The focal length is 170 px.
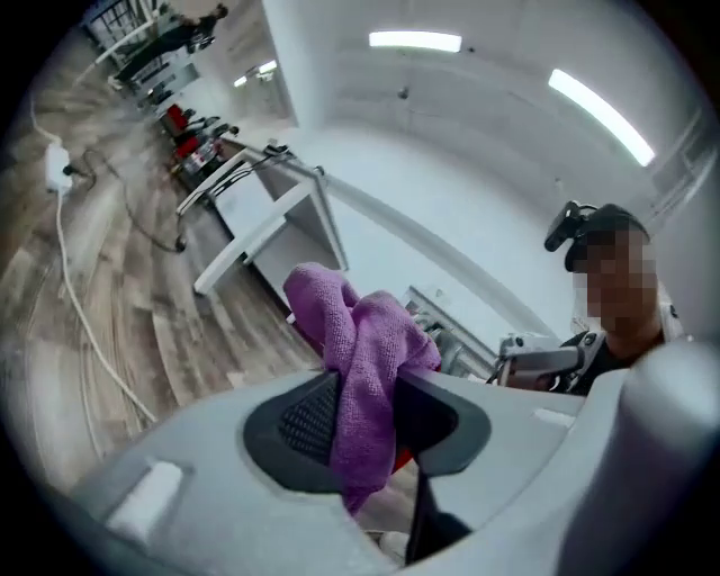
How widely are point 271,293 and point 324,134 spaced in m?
2.800

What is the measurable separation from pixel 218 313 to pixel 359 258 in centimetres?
119.9

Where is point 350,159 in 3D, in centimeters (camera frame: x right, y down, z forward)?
(-17.6, -168.5, 196.4)

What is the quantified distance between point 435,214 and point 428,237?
0.269 meters

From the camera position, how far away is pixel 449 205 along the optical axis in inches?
62.01

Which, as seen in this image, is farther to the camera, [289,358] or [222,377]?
[289,358]

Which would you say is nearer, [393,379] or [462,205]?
[393,379]

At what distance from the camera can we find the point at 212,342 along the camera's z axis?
44.0cm

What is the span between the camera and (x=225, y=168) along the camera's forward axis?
2.934ft

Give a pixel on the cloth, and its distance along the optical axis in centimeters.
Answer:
(362, 349), 9.1 centimeters

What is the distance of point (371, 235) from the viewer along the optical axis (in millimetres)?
1657

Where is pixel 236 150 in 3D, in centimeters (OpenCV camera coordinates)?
(-322.2, -344.9, 303.9)

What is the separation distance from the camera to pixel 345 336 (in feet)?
0.307

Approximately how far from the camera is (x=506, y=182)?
167.8 centimetres

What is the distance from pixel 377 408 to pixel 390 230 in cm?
172.4

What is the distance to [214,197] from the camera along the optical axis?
178.3 centimetres

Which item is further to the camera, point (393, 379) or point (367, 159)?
point (367, 159)

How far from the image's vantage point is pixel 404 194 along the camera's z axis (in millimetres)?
1660
